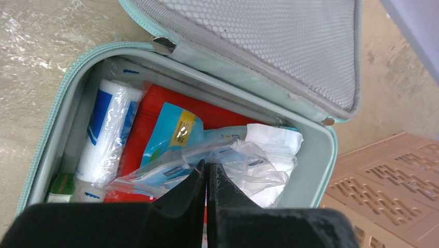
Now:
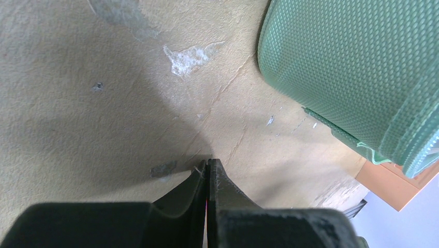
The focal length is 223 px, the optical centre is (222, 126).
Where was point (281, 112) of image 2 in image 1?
out of view
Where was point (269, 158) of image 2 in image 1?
out of view
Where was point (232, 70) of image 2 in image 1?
out of view
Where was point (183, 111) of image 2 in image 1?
out of view
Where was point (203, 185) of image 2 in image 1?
on the gripper
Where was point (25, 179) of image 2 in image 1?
out of view
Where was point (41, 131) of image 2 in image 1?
out of view
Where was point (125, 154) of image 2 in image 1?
out of view
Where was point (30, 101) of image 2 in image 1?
out of view
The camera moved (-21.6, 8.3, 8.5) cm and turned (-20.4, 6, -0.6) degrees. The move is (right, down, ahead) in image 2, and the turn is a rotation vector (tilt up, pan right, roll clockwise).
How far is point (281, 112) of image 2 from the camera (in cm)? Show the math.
In image 1: out of view, so can't triangulate
Depth ~ 17.1 cm
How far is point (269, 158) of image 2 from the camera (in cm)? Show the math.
In image 1: out of view, so can't triangulate
Depth ~ 20.2 cm
